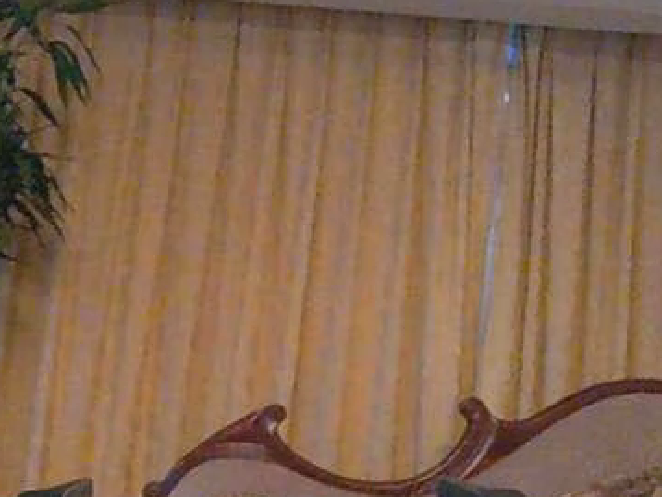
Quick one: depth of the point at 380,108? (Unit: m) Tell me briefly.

Somewhere near 2.75 m.

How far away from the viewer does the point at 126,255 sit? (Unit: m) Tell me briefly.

The depth is 2.57 m.

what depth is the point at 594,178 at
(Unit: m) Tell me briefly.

Depth: 2.79 m.

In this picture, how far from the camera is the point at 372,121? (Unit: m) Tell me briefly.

The depth is 2.74 m.

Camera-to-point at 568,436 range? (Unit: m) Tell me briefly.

The depth is 2.05 m.

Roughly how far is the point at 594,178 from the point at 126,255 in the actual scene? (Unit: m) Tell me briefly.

Roughly 1.71 m.

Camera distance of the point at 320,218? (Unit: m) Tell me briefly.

That's 2.66 m.

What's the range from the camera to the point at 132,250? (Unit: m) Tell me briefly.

The camera is 2.58 m from the point at 132,250.

